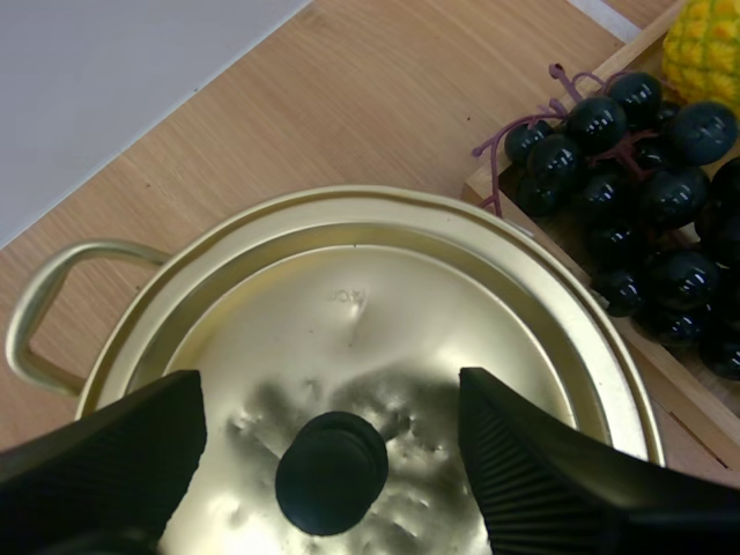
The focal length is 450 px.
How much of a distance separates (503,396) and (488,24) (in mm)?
223

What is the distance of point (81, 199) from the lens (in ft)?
0.789

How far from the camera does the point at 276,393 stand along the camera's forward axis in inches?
5.35

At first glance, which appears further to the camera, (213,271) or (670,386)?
(670,386)

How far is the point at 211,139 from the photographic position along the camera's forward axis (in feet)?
0.794

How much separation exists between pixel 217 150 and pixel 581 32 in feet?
0.668

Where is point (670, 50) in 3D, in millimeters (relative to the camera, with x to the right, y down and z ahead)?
(125, -97, 190)

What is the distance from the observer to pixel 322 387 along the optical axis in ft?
0.441

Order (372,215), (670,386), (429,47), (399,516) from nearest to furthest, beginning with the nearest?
(399,516)
(372,215)
(670,386)
(429,47)

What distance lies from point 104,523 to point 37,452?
1.7 centimetres

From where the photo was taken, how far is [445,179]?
225mm

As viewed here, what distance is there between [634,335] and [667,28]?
0.144 meters

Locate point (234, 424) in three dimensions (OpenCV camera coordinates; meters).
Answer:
(-0.043, 0.045, 0.135)

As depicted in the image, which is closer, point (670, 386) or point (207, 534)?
point (207, 534)

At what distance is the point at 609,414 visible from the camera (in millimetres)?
125

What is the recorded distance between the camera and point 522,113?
22.9cm

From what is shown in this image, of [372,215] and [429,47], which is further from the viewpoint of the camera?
[429,47]

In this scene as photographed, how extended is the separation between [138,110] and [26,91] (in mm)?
73

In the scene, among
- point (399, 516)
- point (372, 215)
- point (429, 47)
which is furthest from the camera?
point (429, 47)

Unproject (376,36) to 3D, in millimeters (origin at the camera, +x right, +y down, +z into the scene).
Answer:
(-1, -133, 248)

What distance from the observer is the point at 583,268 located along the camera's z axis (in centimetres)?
19.3

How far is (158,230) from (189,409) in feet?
0.502

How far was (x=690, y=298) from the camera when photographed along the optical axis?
5.84 inches
